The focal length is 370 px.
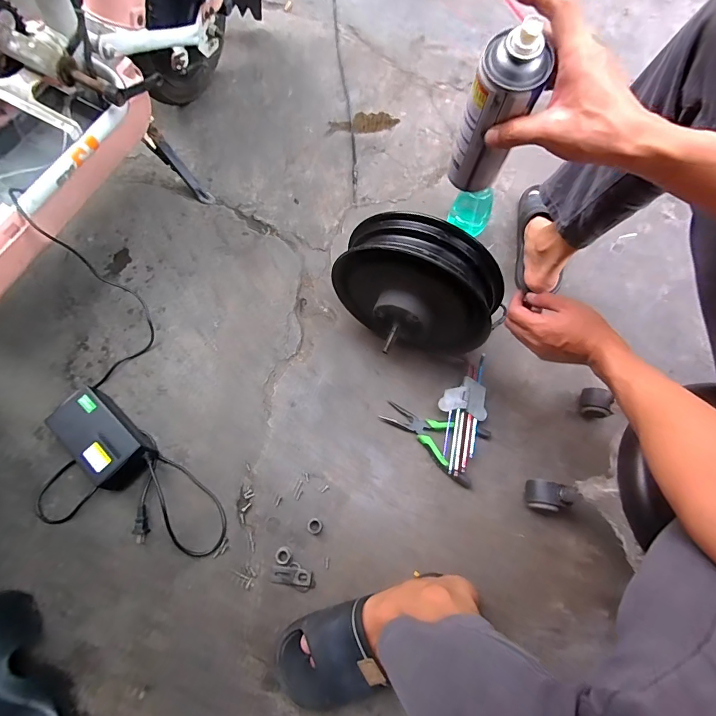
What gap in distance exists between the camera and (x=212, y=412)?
66.1 cm

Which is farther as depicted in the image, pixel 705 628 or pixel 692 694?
pixel 705 628

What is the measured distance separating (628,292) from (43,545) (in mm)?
1147

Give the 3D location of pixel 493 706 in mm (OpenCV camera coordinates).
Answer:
(86, 221, 237)

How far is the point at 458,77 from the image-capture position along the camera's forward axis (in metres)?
1.006

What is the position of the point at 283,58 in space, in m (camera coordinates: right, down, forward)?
(-0.204, -0.824, 1.027)

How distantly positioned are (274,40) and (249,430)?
3.577 feet

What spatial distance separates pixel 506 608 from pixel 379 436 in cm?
31.5

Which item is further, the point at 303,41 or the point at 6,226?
the point at 303,41

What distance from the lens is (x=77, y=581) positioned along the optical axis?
556 millimetres

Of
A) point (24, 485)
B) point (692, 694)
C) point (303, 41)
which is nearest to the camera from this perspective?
point (692, 694)

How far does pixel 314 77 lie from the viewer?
997 mm

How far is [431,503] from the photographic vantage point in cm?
62.1

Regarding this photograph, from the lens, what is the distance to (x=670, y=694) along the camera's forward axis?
18.2 centimetres

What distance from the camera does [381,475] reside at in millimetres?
631

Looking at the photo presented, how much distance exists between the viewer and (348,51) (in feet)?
3.366

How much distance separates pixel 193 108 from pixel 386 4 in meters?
0.657

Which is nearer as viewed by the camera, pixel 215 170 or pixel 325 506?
pixel 325 506

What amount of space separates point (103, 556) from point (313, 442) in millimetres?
356

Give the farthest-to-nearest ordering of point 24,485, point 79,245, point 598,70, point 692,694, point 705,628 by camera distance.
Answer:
point 79,245
point 24,485
point 598,70
point 705,628
point 692,694

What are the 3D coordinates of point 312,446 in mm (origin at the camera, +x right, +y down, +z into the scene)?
(-79, 154, 650)

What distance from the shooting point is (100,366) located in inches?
27.07

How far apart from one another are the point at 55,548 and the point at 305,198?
31.20 inches
